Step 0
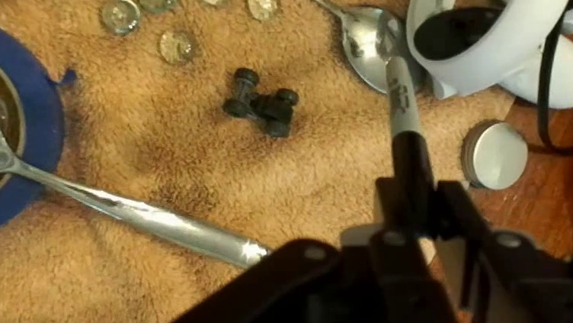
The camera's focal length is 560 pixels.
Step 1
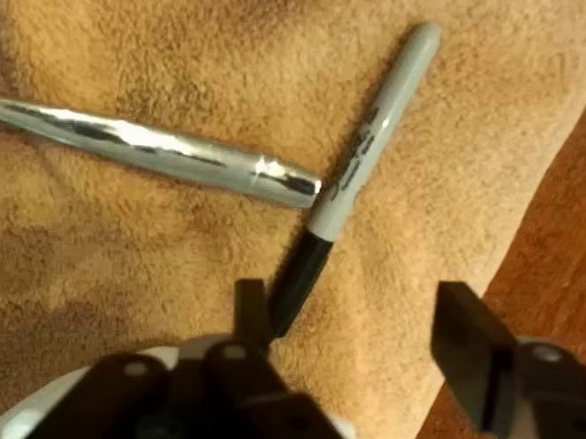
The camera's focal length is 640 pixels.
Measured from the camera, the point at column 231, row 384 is eleven centimetres away.
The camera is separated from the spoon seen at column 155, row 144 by twenty-two centimetres.
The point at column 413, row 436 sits thirty centimetres from the camera.
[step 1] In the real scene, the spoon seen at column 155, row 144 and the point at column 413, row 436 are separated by eighteen centimetres, point to point.
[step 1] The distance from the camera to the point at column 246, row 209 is twenty-five centimetres.
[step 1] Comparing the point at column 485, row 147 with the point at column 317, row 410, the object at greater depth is the point at column 485, row 147.
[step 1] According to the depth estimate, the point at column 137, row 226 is twenty-four centimetres from the camera.
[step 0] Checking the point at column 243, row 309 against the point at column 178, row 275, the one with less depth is the point at column 243, row 309.
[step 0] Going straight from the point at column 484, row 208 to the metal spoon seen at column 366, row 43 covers thirteen centimetres.
